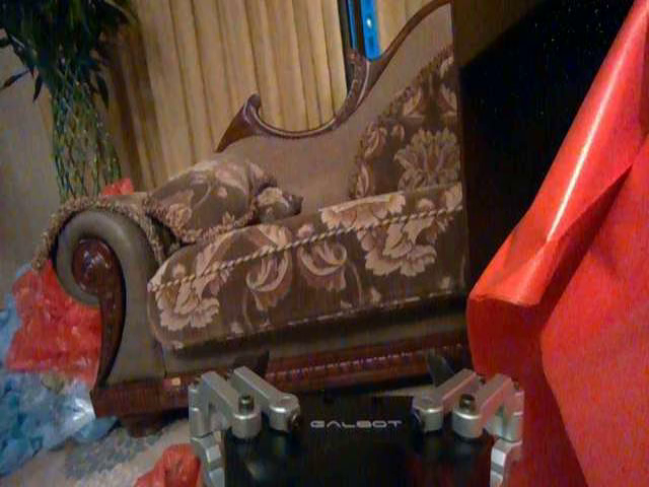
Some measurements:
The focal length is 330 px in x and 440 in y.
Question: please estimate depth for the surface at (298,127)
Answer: It's about 236.8 cm away.

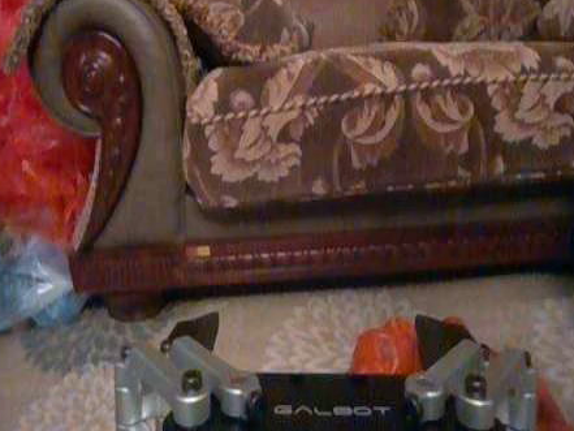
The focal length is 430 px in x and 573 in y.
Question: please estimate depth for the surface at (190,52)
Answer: It's about 93.4 cm away.

